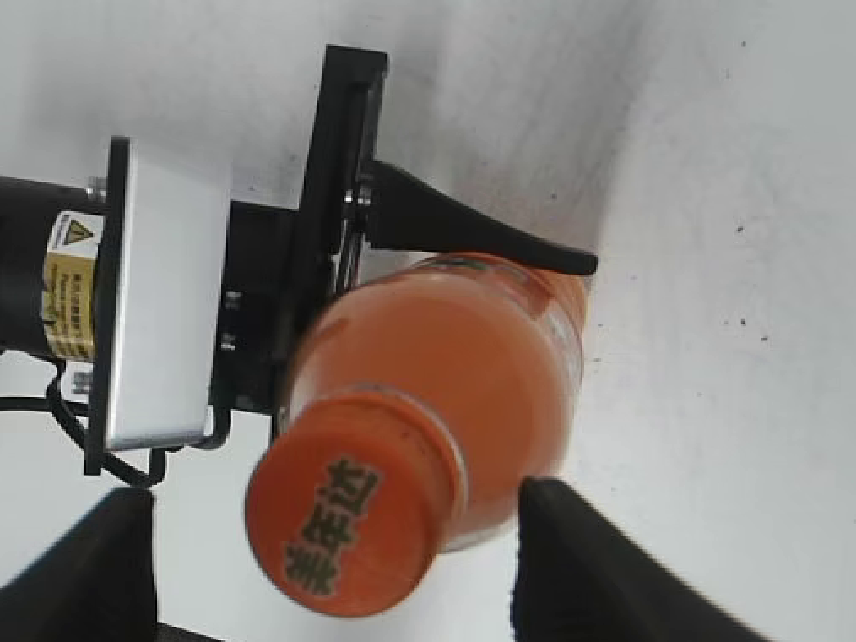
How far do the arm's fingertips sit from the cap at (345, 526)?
approximately 6mm

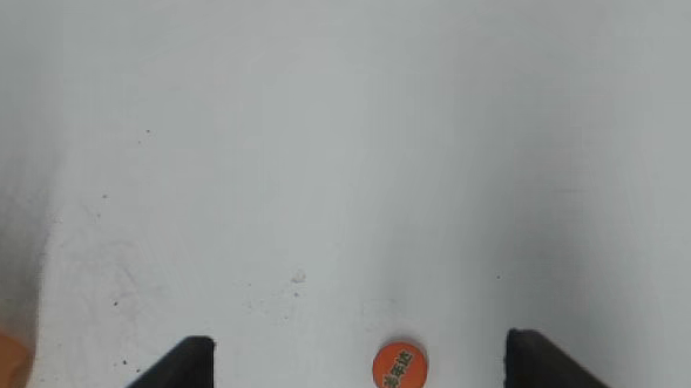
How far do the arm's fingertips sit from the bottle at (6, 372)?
approximately 285mm

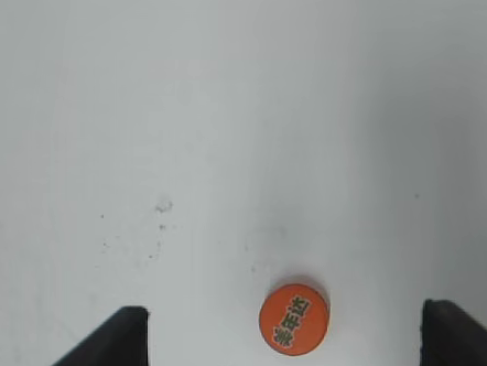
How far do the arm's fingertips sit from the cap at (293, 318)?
approximately 99mm

